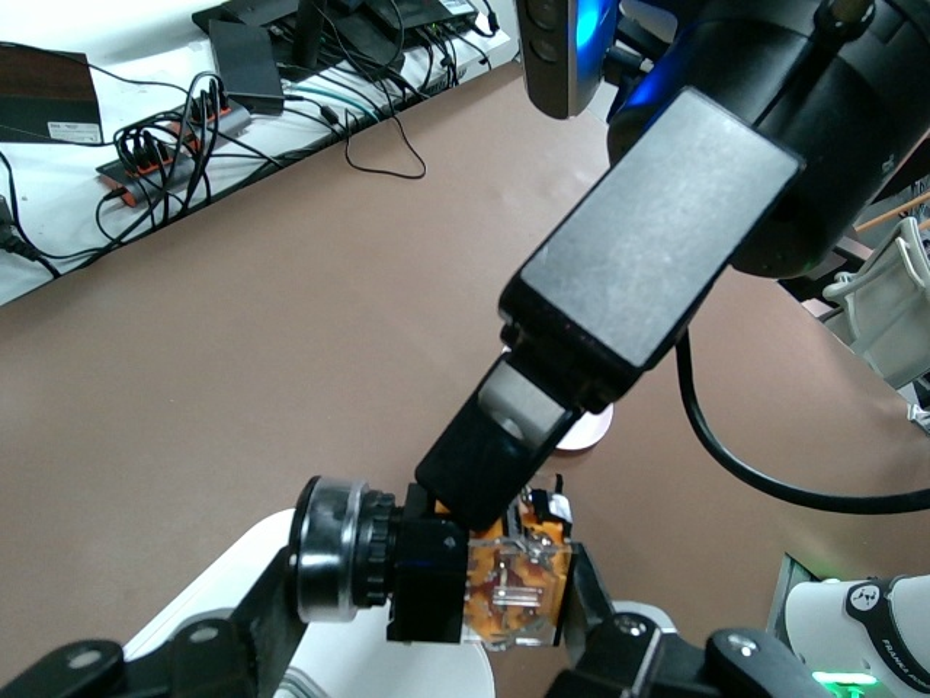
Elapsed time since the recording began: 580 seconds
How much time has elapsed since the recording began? 580 seconds
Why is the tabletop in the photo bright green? It is not green; the tabletop is brown.
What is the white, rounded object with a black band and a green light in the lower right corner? It is part of a robot arm marked Franka Emika.
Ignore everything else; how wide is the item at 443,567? I'd say 0.6 inches.
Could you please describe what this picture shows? The picture shows black robotic equipment holding a clear and orange object above a brown table, with tangled cables on a white surface at the upper left and part of a white robot arm at the lower right.
